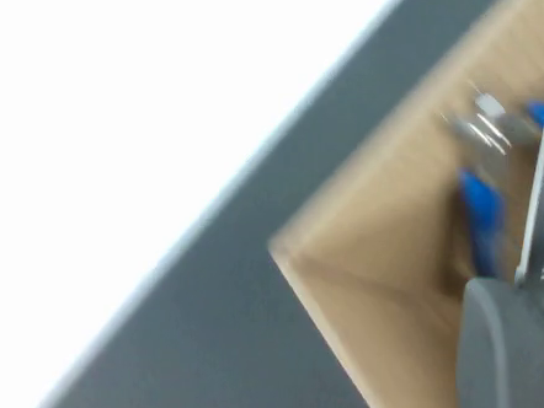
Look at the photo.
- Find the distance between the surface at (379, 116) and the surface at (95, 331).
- 27.2 cm
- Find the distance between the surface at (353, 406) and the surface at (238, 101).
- 23.3 cm
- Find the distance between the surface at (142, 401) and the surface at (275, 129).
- 20.8 cm
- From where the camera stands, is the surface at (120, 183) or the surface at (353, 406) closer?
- The surface at (353, 406)
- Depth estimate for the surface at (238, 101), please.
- 53.6 cm
